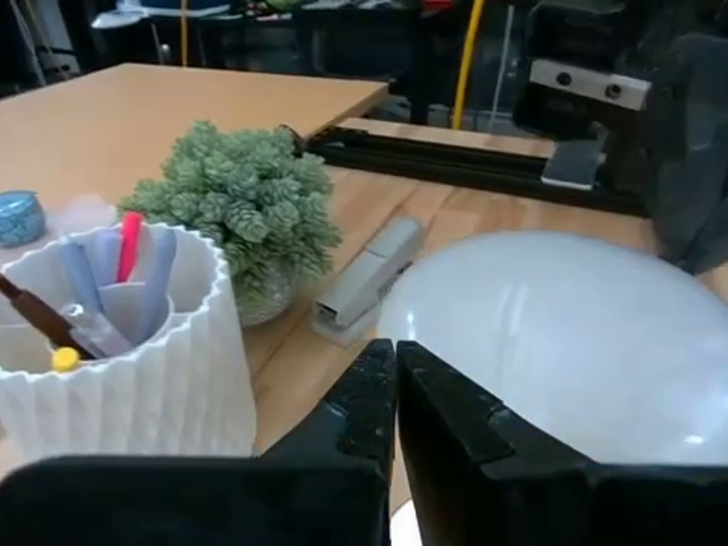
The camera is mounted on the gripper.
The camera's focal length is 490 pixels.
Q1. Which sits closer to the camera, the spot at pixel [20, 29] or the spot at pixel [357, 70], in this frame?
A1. the spot at pixel [357, 70]

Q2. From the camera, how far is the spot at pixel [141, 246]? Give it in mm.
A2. 254 mm

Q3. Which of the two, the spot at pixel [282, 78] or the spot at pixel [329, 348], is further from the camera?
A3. the spot at pixel [282, 78]

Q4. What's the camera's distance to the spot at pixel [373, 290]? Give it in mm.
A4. 372 mm

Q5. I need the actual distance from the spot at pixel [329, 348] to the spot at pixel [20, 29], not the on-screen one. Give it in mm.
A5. 3863 mm

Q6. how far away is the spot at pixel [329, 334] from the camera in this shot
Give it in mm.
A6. 362 mm

